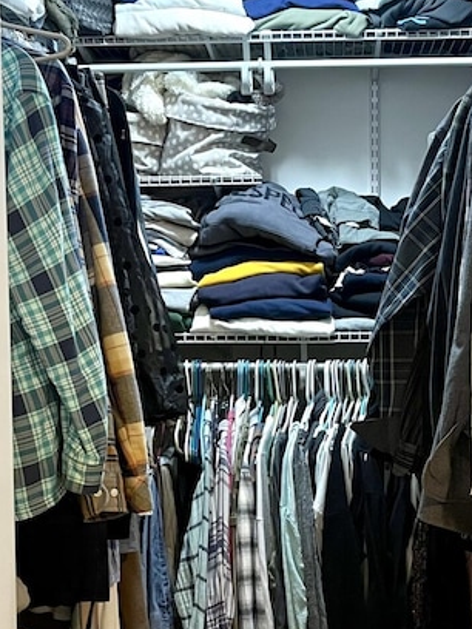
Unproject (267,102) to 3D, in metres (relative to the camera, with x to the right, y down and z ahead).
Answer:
(0.09, -0.60, 3.02)

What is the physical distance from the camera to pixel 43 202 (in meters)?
1.59

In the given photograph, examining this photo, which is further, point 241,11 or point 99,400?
point 241,11

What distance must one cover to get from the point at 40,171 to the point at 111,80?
151cm

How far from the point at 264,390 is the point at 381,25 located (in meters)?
1.01

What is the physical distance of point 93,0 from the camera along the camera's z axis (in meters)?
2.85

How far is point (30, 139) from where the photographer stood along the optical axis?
160cm

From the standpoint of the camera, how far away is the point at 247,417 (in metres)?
2.70

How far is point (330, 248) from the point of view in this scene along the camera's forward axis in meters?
2.80

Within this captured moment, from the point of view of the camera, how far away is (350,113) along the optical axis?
3173 millimetres

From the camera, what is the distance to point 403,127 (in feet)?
10.4

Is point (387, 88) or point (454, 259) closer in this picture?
point (454, 259)

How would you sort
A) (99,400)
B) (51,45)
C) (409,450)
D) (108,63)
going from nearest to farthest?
(99,400) < (409,450) < (51,45) < (108,63)

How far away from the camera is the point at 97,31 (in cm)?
287

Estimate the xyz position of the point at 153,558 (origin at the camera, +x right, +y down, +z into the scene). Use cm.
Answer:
(-19, 56, 242)

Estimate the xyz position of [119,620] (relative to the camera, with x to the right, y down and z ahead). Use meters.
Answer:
(-0.23, 0.62, 2.15)

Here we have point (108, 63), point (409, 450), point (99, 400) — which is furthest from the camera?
point (108, 63)

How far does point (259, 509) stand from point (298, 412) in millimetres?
332

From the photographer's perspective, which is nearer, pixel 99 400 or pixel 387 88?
pixel 99 400

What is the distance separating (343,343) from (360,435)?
1000 millimetres

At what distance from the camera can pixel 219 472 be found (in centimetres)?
258

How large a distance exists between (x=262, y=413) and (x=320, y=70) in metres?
1.08

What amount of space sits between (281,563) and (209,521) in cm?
21
